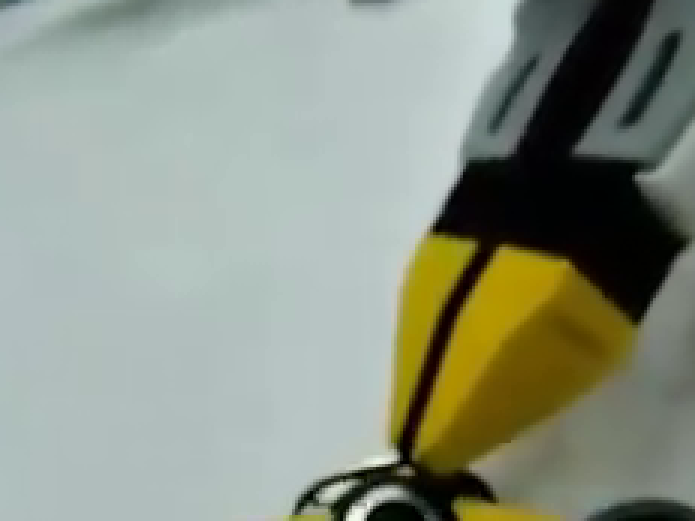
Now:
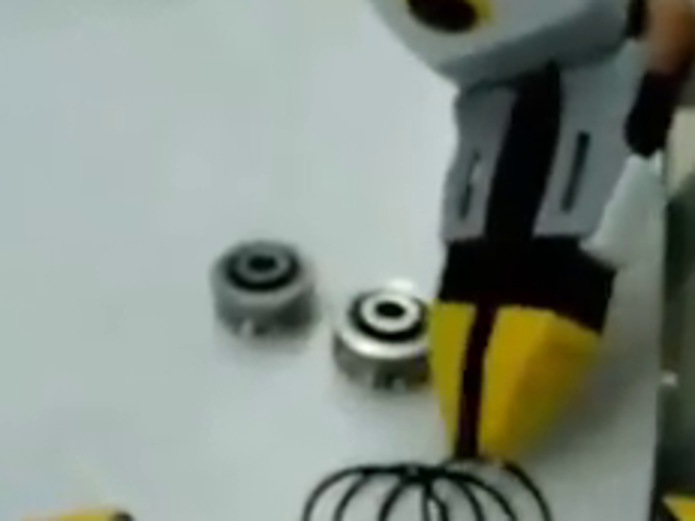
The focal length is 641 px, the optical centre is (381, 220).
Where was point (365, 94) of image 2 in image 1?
[421, 135]
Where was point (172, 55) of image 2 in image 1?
[148, 120]
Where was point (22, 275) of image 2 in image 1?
out of view
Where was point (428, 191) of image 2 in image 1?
hidden
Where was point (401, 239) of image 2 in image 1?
hidden
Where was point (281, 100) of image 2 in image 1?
[308, 162]
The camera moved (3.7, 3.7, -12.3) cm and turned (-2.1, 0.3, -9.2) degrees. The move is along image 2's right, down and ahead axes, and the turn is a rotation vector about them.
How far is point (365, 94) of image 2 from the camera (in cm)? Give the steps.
Same point in image 1: (421, 135)
Lens distortion: small
Corrected for the turn = (421, 135) rotated by (2.1, -0.3, 9.2) degrees = (433, 118)
Disparity in x = 433 - 365 = 68 px
Pixels from centre = 433 - 381 = 52 px
Depth = (focal length · move right - pixels from centre · move ahead) / disparity = (641 · 3.7 - 52 · (-12.3)) / 68 = (2371.7 - (-639.6)) / 68 = 3011.3 / 68 = 44.3 cm
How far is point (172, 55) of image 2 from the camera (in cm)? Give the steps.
Same point in image 1: (148, 120)
Lens distortion: too large to triangulate
Depth ≈ 50.4 cm
